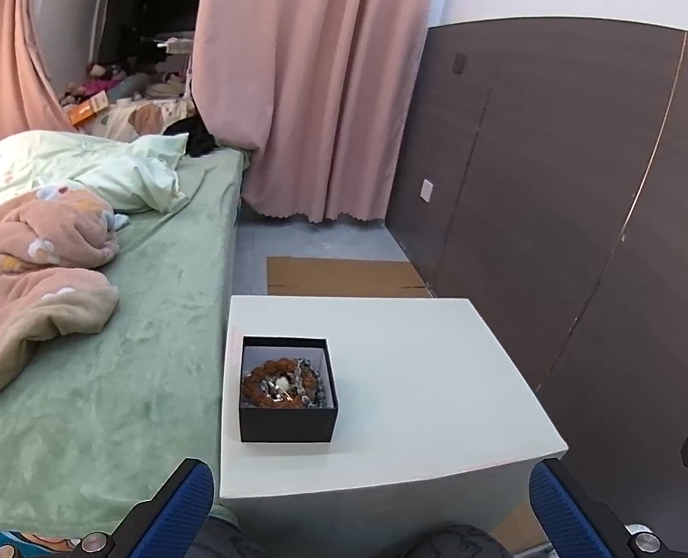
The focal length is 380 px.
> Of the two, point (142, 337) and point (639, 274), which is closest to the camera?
Point (142, 337).
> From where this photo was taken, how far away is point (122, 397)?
0.399 metres.
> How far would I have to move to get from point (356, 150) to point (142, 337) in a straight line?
1.566 metres.
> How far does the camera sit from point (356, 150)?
1.838 metres.
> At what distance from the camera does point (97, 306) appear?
0.476 metres.
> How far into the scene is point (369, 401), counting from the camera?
0.456 metres.
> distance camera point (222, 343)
0.532 metres.
